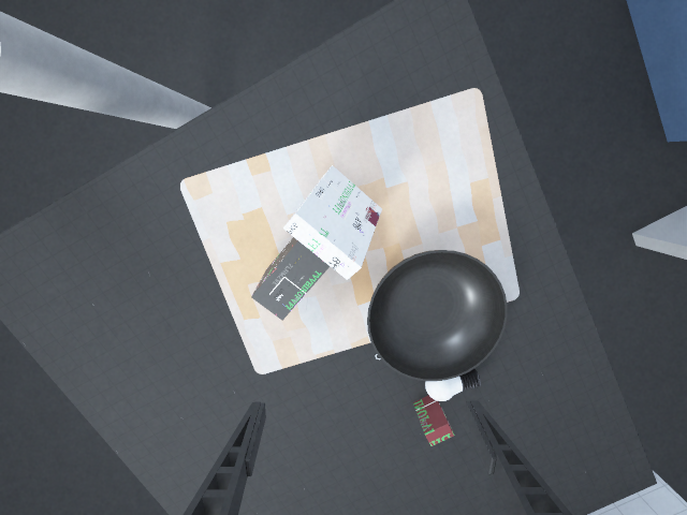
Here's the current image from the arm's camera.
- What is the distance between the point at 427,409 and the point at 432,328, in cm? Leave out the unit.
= 11.5
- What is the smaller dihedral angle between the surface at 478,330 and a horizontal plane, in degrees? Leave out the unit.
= 49
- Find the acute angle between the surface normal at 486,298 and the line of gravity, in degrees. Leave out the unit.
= 51
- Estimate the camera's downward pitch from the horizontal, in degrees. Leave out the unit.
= 75
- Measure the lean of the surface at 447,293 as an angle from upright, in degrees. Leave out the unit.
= 89
